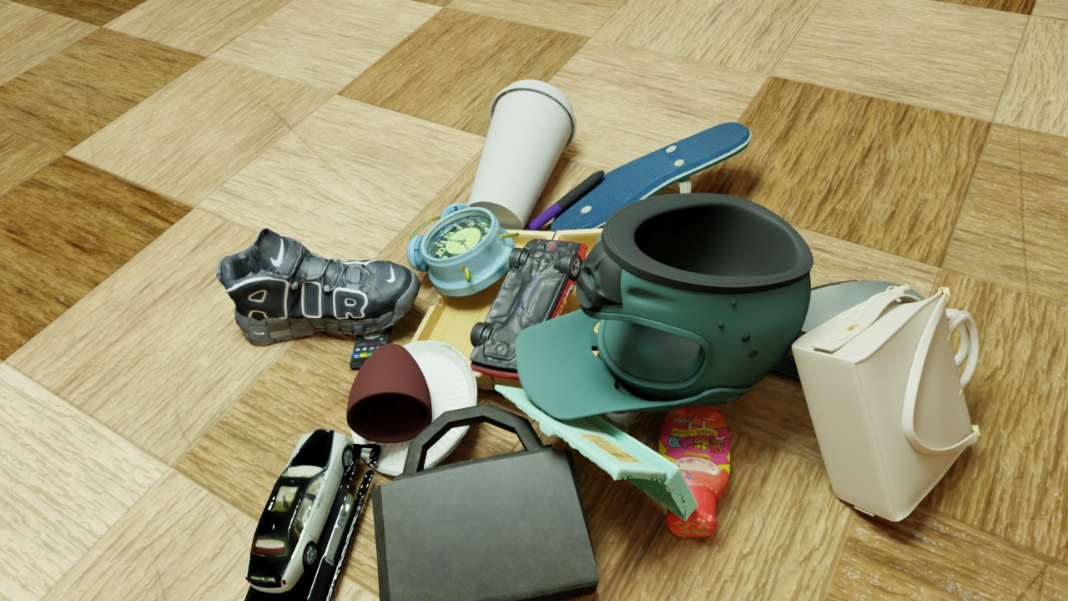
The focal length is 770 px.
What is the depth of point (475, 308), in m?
0.896
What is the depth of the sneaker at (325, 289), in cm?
92.6
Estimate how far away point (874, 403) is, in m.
0.684
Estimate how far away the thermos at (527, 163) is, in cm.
108.1
